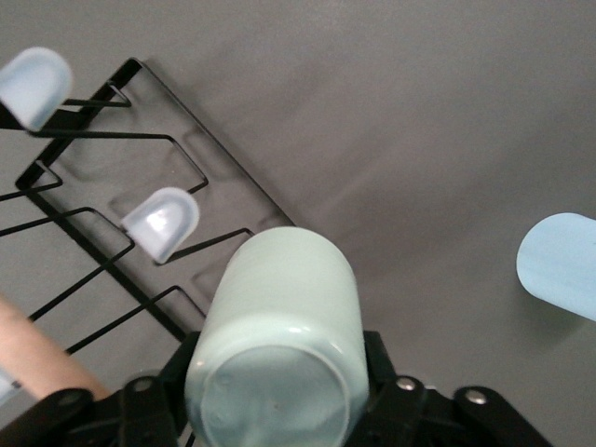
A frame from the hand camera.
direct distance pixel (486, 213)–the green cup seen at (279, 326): 24 cm
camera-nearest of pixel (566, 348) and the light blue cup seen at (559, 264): the light blue cup seen at (559, 264)
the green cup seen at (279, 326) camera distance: 11 cm
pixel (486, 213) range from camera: 29 cm
